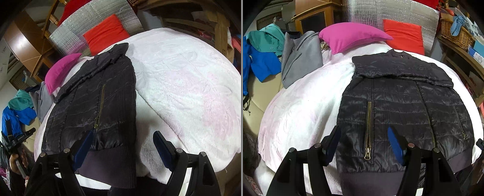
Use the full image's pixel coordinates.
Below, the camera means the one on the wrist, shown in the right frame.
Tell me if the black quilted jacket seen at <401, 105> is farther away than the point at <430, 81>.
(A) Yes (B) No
(B) No
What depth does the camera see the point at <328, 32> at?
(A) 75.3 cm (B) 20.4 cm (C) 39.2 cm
(C) 39.2 cm
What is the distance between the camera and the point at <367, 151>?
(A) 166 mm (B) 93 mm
(A) 166 mm
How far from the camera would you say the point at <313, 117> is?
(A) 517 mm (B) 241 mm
(B) 241 mm
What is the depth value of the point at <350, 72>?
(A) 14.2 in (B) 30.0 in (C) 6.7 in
(A) 14.2 in
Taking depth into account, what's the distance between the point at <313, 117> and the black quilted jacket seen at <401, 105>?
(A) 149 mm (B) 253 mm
(B) 253 mm
